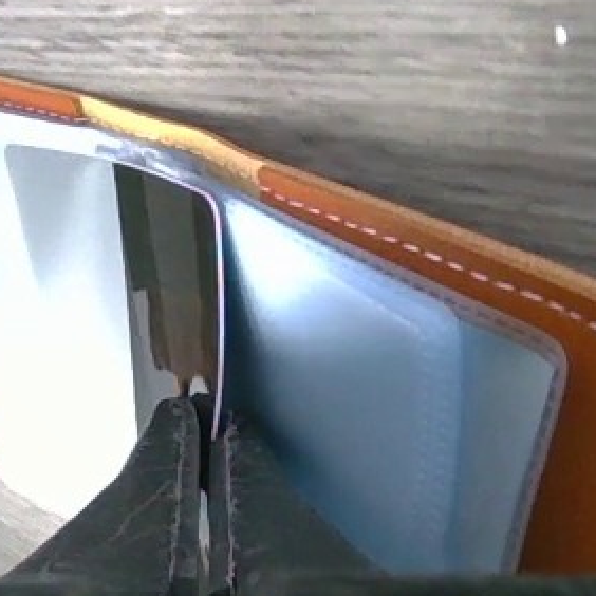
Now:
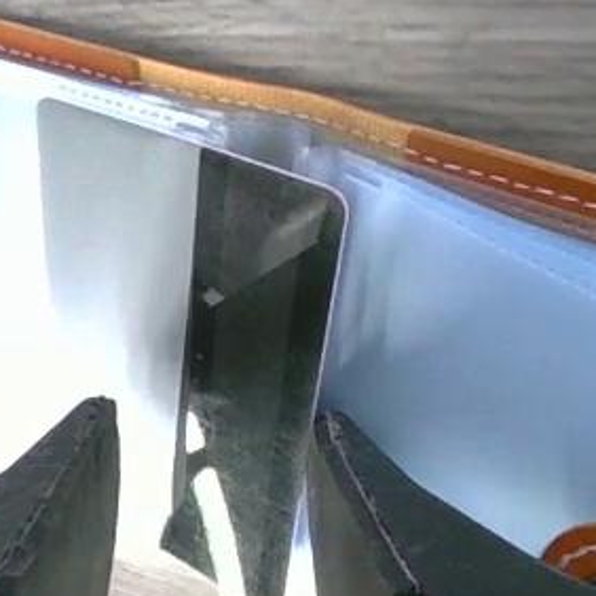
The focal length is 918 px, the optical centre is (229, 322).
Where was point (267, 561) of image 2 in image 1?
out of view
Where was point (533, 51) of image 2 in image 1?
out of view
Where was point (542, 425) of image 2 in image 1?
out of view
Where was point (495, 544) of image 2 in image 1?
on the gripper
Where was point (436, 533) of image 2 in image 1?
on the gripper
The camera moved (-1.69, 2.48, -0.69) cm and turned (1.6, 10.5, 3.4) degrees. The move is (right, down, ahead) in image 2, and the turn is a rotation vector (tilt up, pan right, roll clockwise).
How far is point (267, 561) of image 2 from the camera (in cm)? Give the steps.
Match in image 1: out of view, so can't triangulate
Estimated depth ≈ 16.2 cm
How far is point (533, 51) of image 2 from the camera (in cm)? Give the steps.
Match in image 1: out of view, so can't triangulate
Estimated depth ≈ 11.3 cm
